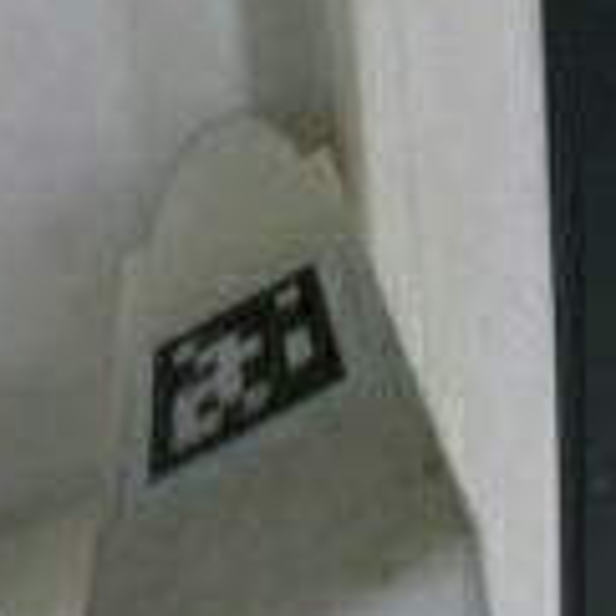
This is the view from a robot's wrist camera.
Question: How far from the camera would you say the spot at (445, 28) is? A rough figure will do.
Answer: Estimated at 12 cm.

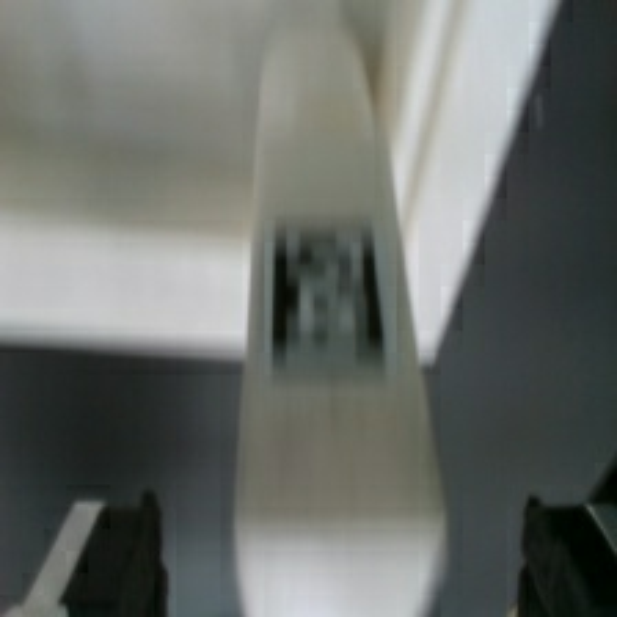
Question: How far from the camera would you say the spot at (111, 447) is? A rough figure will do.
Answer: Estimated at 22 cm.

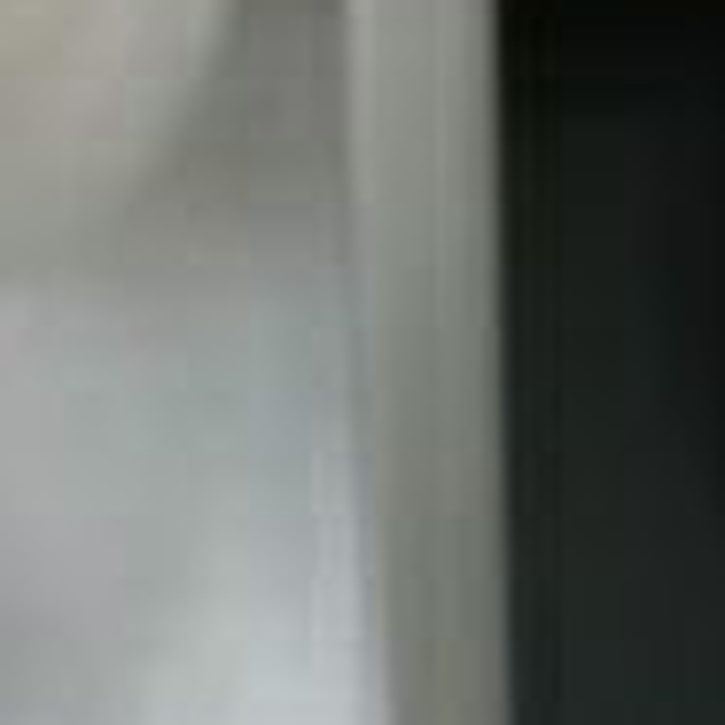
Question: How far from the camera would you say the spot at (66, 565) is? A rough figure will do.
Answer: Estimated at 9 cm.

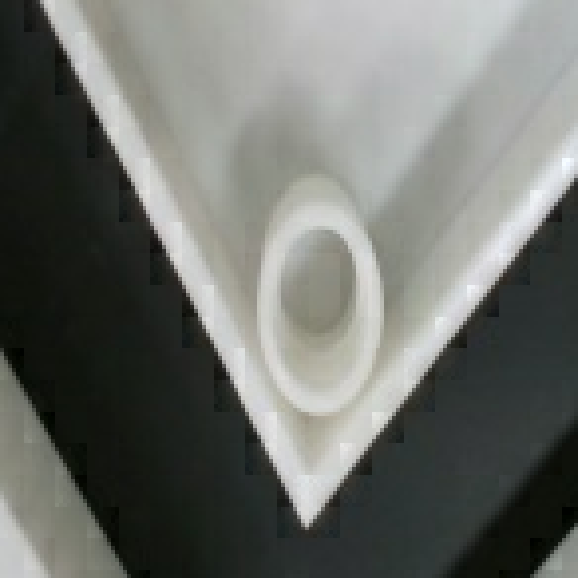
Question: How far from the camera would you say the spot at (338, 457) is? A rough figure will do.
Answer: Estimated at 16 cm.

